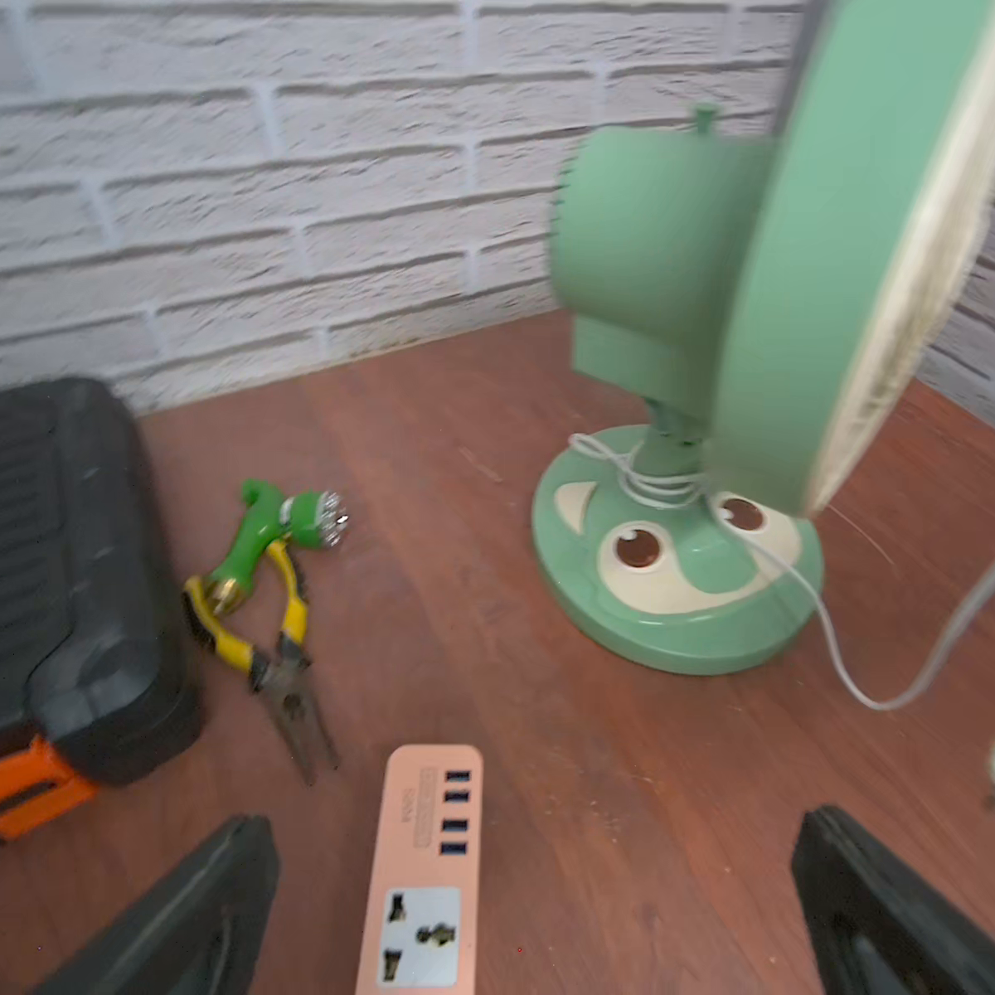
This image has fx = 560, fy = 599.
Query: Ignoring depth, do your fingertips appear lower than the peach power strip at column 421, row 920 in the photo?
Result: No.
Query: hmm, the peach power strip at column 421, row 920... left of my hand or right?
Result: I'm going with left.
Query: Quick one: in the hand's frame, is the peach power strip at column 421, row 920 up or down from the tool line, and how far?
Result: Shift 171 mm down.
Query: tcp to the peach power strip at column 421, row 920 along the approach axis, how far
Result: Still 76 mm.
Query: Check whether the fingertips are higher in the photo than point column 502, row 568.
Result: No.
